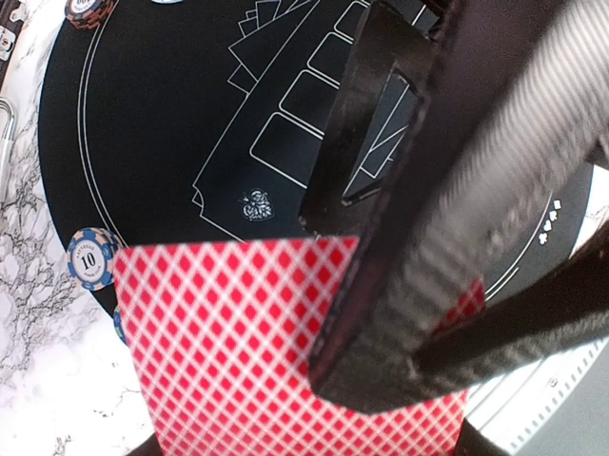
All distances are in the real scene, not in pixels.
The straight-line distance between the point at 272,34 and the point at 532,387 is 0.374 m.
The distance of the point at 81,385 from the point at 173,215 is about 0.179 m.
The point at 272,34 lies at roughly 0.189 m from the camera.
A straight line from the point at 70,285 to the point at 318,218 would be 0.216 m long.
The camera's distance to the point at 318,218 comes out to 0.103 m.
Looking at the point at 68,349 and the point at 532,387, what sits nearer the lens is the point at 68,349.
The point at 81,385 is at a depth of 0.207 m.
